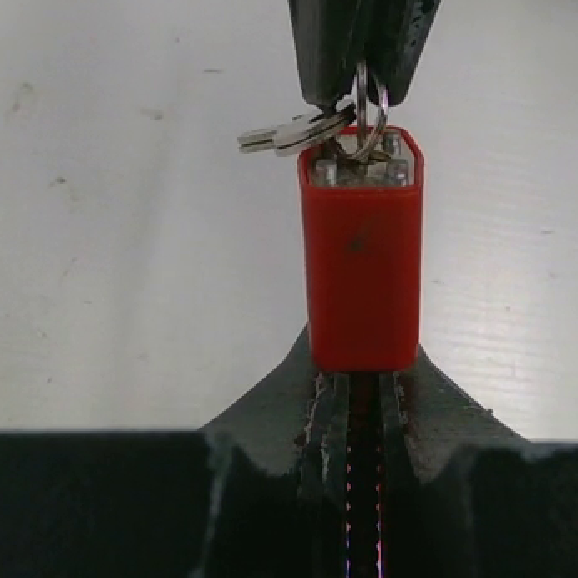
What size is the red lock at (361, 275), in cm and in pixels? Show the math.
Real size: about 3.1 cm
Edges: (361, 166), (361, 370)
Size in pixels = 370 - 166 = 204 px
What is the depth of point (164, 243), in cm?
23.5
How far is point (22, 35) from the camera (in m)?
0.26
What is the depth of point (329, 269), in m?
0.09
